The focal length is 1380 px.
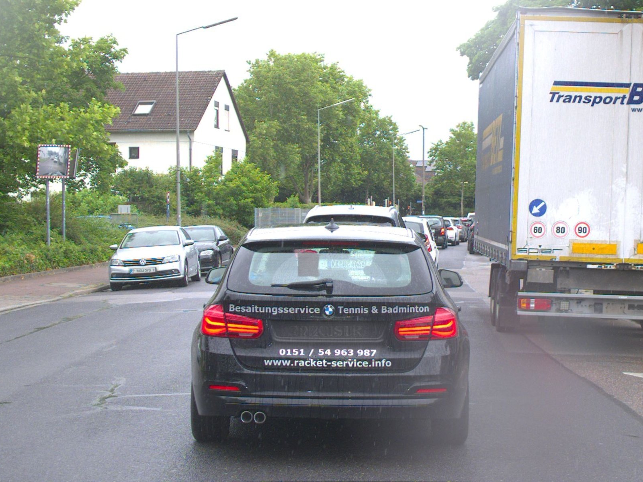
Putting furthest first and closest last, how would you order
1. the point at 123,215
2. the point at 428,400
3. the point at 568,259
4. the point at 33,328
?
the point at 123,215
the point at 33,328
the point at 568,259
the point at 428,400

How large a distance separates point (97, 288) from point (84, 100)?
18.3m

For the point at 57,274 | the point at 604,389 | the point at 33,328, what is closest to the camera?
the point at 604,389

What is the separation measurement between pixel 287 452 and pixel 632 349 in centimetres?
892

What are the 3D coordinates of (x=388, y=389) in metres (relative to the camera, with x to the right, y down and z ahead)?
(0.39, 0.86, 8.04)

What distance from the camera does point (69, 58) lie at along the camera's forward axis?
131 ft

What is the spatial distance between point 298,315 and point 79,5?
32437 millimetres

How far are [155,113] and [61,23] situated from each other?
39540 millimetres

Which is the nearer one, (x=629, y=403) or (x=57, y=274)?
(x=629, y=403)

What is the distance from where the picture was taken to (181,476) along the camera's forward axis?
8.02 m

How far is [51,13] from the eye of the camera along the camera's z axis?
3942cm

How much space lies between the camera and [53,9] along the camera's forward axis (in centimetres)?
3913

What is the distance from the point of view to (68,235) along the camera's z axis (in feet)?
127

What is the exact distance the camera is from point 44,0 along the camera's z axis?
37.5 m

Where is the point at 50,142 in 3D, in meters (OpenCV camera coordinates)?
(-7.42, -2.69, 37.85)

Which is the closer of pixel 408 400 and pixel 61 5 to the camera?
pixel 408 400

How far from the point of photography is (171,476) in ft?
26.4

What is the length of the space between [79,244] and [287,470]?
31077 mm

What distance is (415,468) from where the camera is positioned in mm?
8161

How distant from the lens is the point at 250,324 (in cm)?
804

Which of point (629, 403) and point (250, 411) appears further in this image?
point (629, 403)

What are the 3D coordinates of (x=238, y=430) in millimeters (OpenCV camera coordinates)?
(-517, 1181, 8632)

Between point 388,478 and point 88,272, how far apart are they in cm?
3002
